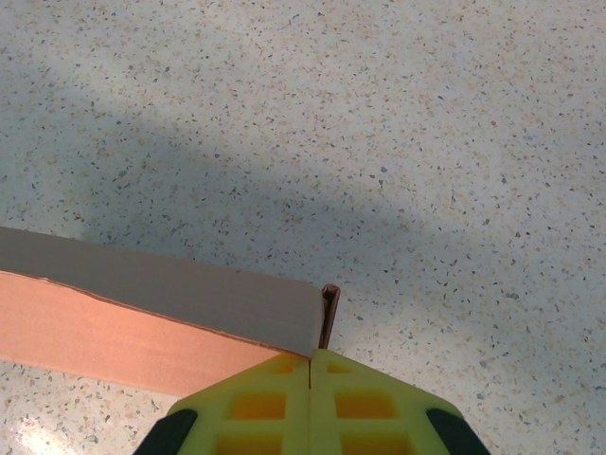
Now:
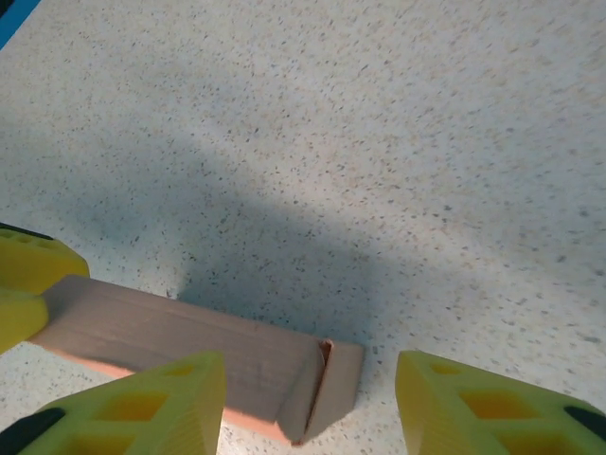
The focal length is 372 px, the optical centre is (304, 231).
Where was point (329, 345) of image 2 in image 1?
moved
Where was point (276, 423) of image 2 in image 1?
moved
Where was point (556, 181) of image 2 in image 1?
[481, 149]
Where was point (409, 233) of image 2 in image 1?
[345, 194]
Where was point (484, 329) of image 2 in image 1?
[420, 291]
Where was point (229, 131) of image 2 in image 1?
[130, 66]
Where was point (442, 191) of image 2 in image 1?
[378, 153]
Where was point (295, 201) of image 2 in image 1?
[217, 154]
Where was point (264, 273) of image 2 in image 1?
[178, 237]
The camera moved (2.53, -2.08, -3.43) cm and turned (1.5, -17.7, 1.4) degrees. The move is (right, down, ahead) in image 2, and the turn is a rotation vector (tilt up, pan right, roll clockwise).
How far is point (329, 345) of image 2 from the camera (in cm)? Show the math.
Same point in image 1: it moved, so can't triangulate
Depth by eye ≈ 14.9 cm
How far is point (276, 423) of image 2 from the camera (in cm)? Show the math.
Same point in image 1: it moved, so can't triangulate
Depth by eye ≈ 11.9 cm
